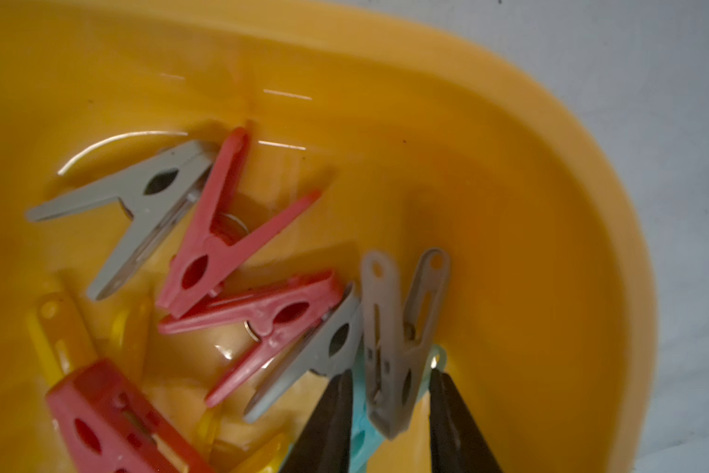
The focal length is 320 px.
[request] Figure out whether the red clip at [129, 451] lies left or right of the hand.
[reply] Left
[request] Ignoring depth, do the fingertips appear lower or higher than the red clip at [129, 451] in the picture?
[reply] Higher
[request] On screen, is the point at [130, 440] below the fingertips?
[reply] Yes
